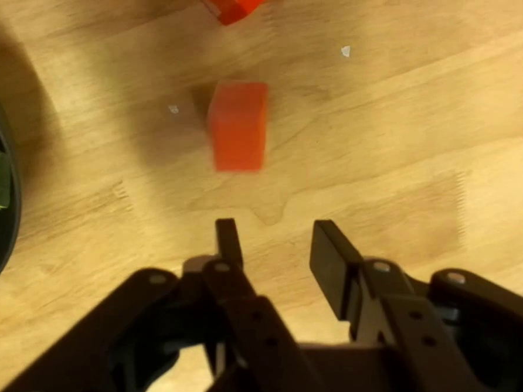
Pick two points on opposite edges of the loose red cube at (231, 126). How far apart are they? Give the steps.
Real size ≈ 2.9 cm
Opposite edges: (208, 126), (266, 127)
Apparent size = √((266 − 208)² + (127 − 126)²) = 58 px
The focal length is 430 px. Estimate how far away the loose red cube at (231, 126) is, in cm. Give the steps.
Distance = focal length × real size ÷ apparent size = 430 × 2.9 ÷ 58 = 21.5 cm
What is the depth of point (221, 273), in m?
0.123
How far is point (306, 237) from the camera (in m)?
0.306
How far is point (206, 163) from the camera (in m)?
0.270
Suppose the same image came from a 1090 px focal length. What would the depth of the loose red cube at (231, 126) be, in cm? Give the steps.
Distance = focal length × real size ÷ apparent size = 1090 × 2.9 ÷ 58 = 54.5 cm
